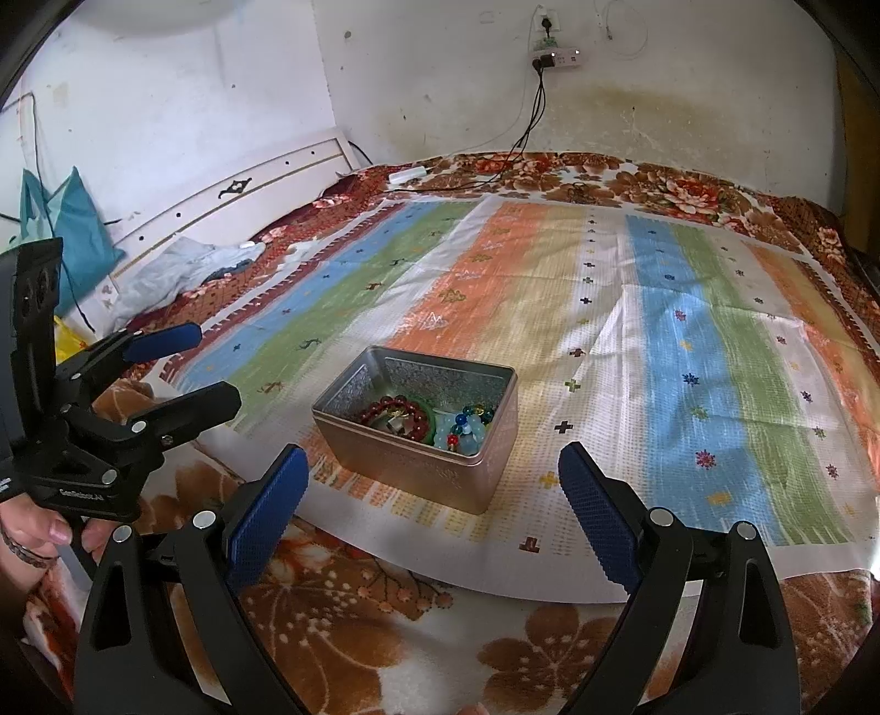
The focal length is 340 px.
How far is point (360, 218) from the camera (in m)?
0.897
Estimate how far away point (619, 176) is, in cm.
83.2
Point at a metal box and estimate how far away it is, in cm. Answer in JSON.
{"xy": [462, 482], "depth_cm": 21.0}
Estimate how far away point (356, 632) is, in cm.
16.6
